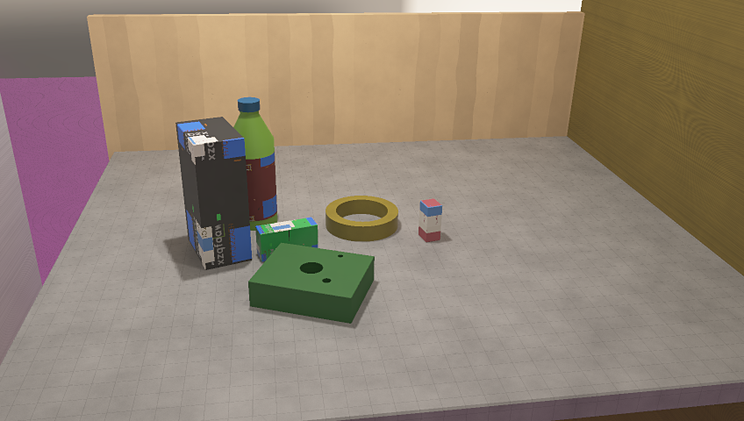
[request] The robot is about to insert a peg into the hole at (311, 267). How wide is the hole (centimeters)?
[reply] 2.8
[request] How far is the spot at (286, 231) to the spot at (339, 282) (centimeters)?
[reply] 14.1
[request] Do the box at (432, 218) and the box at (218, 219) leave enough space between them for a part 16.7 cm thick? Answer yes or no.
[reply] yes
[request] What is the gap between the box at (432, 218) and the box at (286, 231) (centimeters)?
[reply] 15.0
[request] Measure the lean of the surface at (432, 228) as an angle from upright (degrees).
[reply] 0
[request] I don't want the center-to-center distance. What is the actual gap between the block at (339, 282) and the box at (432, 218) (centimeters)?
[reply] 12.6
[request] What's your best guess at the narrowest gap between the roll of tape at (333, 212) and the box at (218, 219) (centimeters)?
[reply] 12.5
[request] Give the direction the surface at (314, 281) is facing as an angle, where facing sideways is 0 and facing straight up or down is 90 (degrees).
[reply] 90
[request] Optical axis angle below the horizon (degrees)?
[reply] 25
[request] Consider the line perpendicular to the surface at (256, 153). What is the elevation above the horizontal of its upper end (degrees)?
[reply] 0
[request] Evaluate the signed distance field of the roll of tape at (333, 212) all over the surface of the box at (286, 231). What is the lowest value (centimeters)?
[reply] 3.9
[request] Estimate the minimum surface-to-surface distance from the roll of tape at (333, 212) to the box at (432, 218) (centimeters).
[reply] 3.4
